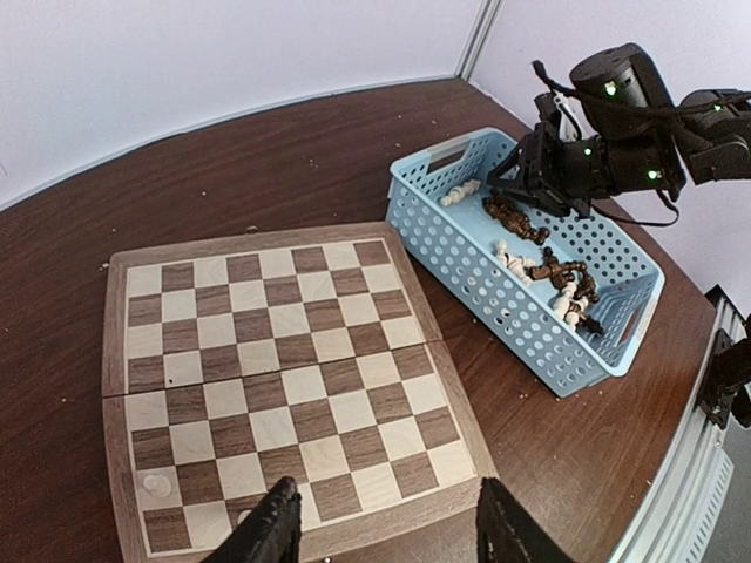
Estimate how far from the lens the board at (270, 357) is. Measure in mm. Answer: 298 mm
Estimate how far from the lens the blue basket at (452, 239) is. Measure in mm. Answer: 365 mm
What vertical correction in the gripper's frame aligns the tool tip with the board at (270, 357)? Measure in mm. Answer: 82 mm down
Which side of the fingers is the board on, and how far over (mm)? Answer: 94 mm to the left
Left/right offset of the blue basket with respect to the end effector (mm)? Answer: 57 mm to the right
